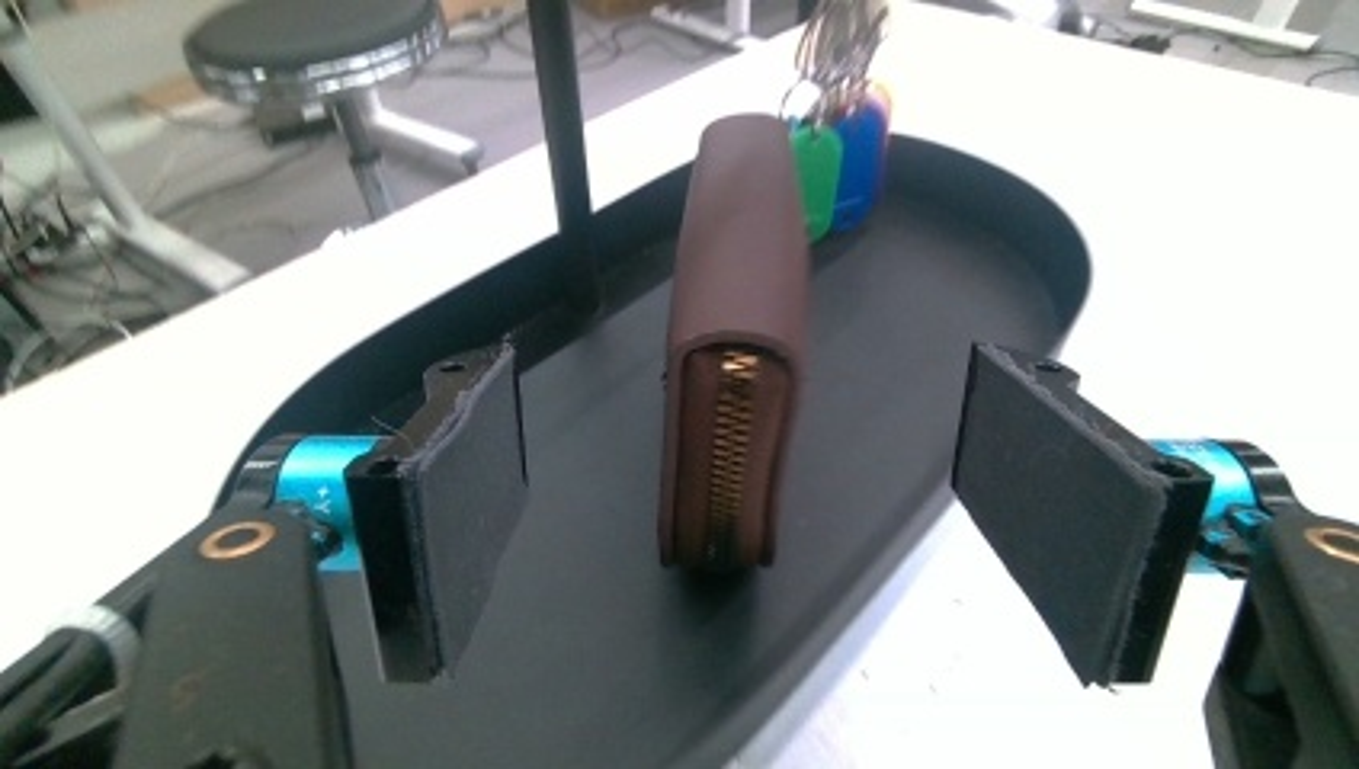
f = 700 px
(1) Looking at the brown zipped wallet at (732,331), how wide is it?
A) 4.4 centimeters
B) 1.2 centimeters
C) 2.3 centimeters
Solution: C
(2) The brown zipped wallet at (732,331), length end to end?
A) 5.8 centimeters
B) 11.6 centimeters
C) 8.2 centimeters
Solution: B
